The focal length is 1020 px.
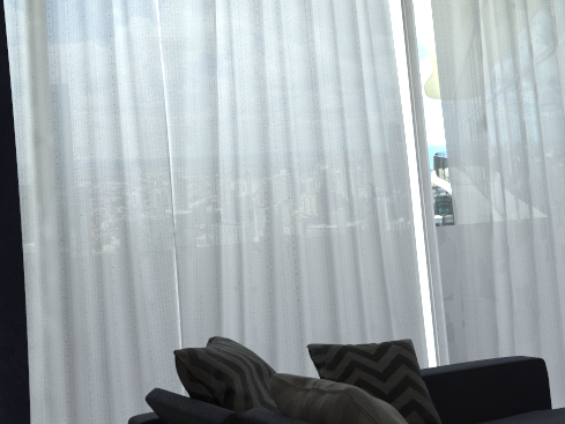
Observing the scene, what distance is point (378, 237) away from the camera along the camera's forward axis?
4514 mm

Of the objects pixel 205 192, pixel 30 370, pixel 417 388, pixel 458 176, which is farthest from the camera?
pixel 458 176

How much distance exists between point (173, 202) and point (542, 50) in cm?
200

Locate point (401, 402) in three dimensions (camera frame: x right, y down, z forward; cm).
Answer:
(42, 66, 362)

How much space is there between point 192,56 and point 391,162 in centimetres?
102

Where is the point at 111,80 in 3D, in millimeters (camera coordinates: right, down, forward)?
(-684, -531, 4140)

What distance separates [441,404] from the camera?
3.88 meters

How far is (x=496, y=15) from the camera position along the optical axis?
191 inches

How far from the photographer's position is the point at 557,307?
15.7 ft

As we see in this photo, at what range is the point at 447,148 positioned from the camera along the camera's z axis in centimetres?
467

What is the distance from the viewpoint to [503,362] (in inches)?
158

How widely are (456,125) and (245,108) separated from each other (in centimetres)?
101

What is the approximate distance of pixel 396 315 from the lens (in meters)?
4.59

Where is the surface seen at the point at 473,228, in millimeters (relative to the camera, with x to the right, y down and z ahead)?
(885, 76, 4714)

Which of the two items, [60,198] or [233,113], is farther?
[233,113]

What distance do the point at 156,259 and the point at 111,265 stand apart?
0.18m

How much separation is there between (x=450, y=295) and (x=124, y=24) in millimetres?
1971

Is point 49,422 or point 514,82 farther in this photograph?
point 514,82

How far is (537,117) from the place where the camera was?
485 cm

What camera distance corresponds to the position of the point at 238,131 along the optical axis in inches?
172

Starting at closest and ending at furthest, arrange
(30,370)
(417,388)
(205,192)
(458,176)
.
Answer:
(417,388), (30,370), (205,192), (458,176)

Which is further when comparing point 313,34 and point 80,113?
point 313,34

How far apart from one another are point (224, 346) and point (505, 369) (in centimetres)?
124
